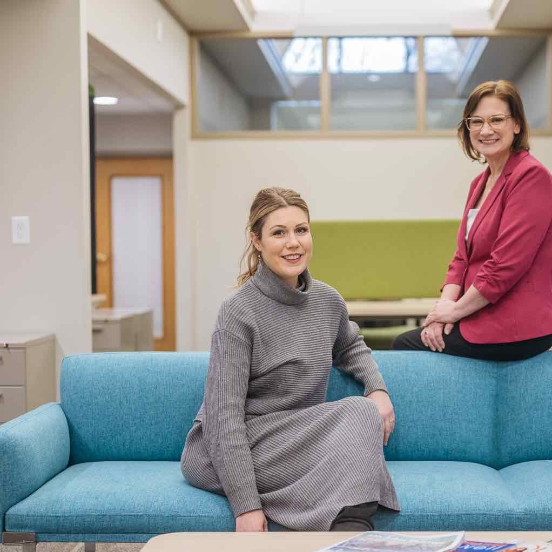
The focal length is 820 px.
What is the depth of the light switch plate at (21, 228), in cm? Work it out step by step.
Edges: (20, 216), (20, 244)
Actual span ≈ 12.1 cm
Span in the image = 244 − 216 = 28 px
Depth = focal length × actual span / span in the image = 820 × 12.1 / 28 = 354.4 cm
